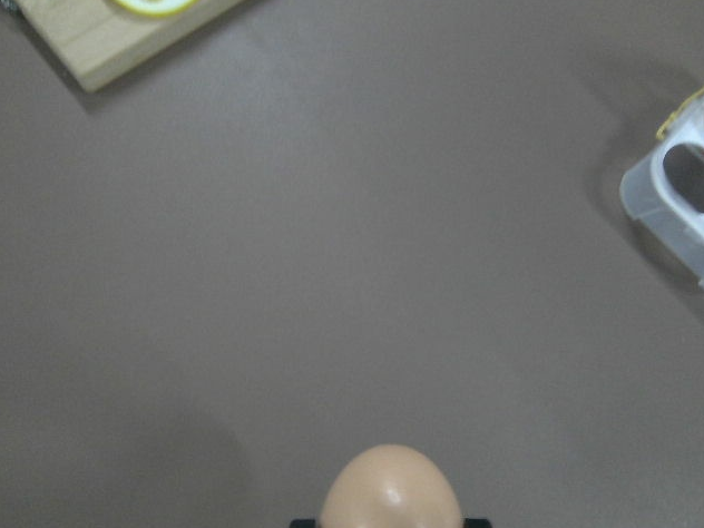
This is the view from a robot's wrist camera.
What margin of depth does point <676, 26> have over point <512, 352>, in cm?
~7.1 cm
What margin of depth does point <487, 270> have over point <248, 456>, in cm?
~4.1 cm
